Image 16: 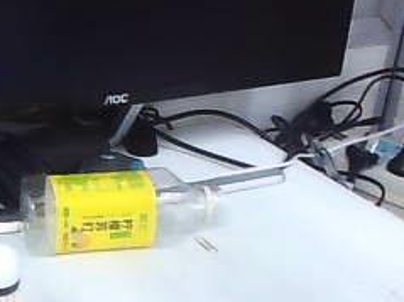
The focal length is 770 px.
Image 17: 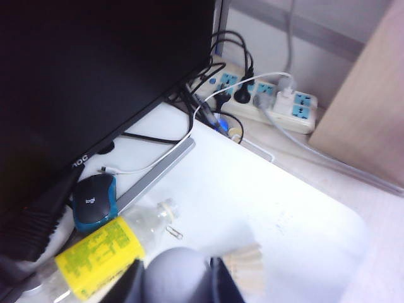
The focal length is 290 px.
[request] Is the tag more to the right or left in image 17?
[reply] left
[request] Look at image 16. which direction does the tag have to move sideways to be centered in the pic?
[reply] right
